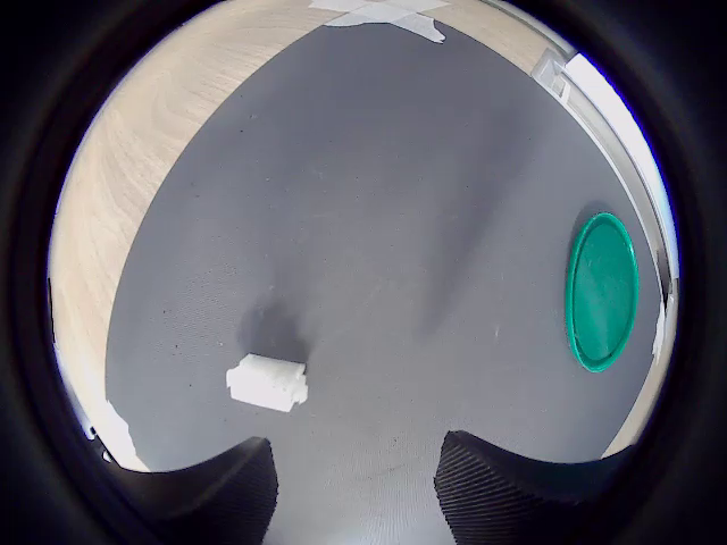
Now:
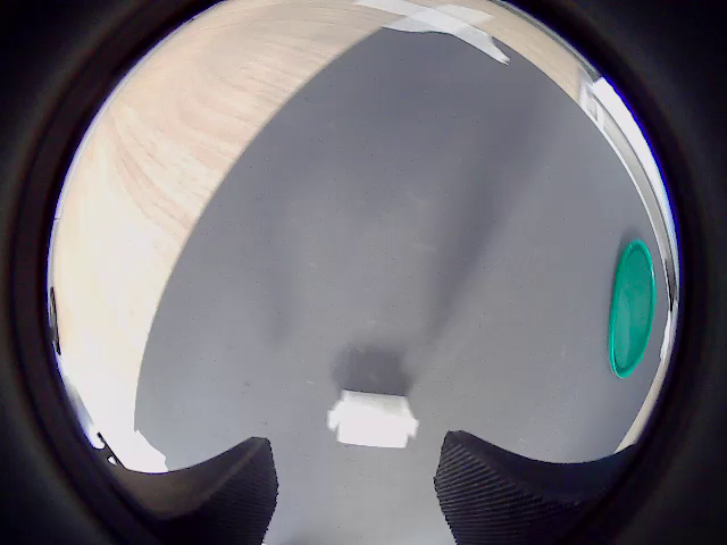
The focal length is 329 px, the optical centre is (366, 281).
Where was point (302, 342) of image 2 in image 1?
[218, 309]
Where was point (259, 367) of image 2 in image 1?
[187, 333]
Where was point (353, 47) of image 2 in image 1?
[291, 46]
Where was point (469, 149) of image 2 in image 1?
[382, 124]
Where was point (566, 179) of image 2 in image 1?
[502, 149]
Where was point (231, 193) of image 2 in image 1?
[175, 181]
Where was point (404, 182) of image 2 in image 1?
[311, 159]
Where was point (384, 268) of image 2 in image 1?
[287, 239]
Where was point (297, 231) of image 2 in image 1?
[218, 209]
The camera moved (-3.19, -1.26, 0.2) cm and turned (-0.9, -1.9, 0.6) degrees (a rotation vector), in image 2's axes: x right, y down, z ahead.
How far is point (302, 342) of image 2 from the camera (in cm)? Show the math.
In image 1: (218, 309)
Lens distortion: too large to triangulate
Depth ≈ 11.7 cm
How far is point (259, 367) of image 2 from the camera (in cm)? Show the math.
In image 1: (187, 333)
Lens distortion: too large to triangulate
Depth ≈ 11.8 cm
